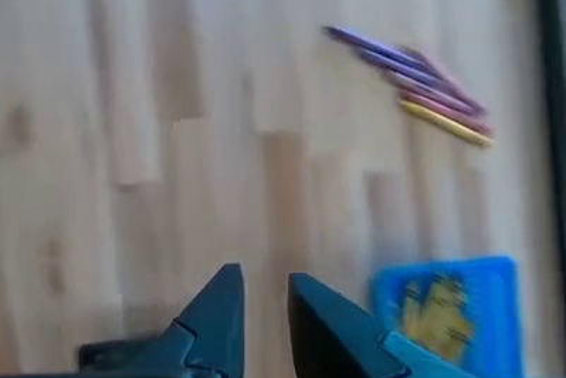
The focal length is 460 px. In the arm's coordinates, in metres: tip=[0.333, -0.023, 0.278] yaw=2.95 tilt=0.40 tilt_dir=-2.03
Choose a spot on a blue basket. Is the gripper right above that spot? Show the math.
Blue basket: pixel (491, 355)
Spot straight below the gripper: (209, 238)
Error right in the picture ≈ 0.246 m
Error up in the picture ≈ -0.101 m
Picture right, in the arm's axes = (cos(yaw), sin(yaw)) = (cos(2.95), sin(2.95)) = (-0.982, 0.190)
Picture up, in the arm's axes = (-sin(yaw), cos(yaw)) = (-0.190, -0.982)
Move = error right · picture right + error up · picture up = 0.246 · (-0.982, 0.190) + (-0.101) · (-0.190, -0.982) = (-0.222, 0.146) m
Target = tip + move = (0.333, -0.023) + (-0.222, 0.146) = (0.111, 0.123) m
Length of the move = √((-0.222)² + 0.146²) = 0.266 m
Lined up (within 0.02 m)? 0.266 ≥ 0.02, so no
